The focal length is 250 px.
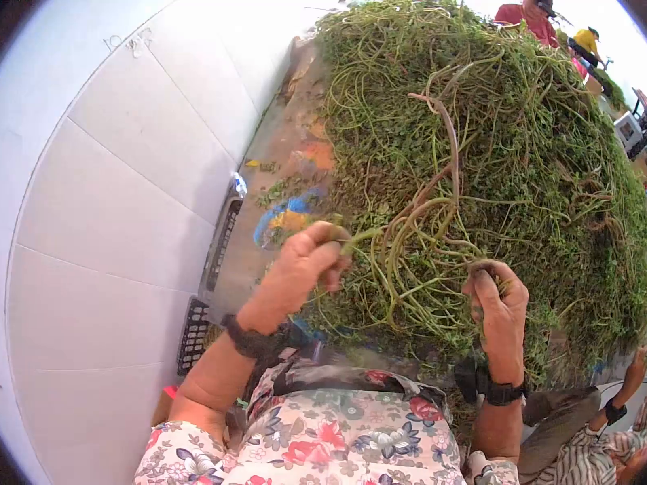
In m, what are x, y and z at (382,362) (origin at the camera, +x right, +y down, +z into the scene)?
(0.100, 0.205, 0.383)

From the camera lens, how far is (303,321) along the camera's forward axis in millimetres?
421

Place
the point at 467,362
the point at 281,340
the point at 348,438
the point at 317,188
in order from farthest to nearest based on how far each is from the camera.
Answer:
the point at 317,188 > the point at 467,362 > the point at 281,340 > the point at 348,438

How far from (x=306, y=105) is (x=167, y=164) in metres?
0.81

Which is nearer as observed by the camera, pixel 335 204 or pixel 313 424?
pixel 313 424

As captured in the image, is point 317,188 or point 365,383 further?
point 317,188

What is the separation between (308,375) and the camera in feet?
1.11

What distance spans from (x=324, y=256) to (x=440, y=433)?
0.24 metres

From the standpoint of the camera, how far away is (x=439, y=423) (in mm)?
205

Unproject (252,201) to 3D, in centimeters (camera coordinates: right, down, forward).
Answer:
(-14.8, -8.7, 50.2)

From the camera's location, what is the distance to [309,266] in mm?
260

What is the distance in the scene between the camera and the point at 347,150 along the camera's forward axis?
1.604ft

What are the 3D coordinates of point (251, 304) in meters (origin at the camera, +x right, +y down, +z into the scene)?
(-0.077, 0.066, 0.252)

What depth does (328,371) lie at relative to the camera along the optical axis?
0.33 meters

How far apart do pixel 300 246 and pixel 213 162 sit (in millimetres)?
1200

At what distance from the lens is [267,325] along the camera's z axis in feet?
0.84

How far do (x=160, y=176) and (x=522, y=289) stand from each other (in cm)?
130.8

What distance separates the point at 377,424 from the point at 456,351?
0.23 m

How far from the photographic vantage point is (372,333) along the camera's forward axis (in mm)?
393

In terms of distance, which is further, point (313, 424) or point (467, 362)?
point (467, 362)

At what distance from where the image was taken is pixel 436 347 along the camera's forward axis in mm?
369

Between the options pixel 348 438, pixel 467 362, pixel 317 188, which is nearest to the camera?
pixel 348 438

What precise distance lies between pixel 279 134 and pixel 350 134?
18.0 cm
